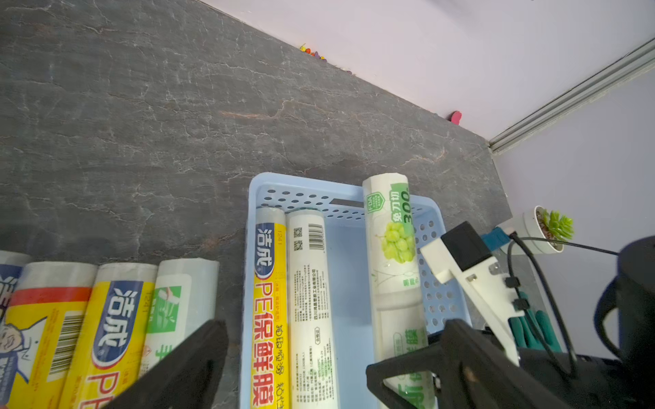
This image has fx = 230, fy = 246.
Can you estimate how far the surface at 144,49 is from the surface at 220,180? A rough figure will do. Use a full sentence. A string stretched from the surface at 220,180 to the surface at 144,49 would measure 19cm.
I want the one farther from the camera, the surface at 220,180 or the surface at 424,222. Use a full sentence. Of the surface at 220,180 and the surface at 424,222, the one sitting further away is the surface at 424,222.
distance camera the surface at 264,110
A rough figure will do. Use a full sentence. From the viewpoint of this photo, the surface at 264,110 is 35cm away.
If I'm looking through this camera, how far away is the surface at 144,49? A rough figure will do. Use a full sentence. Looking through the camera, the surface at 144,49 is about 29cm away.
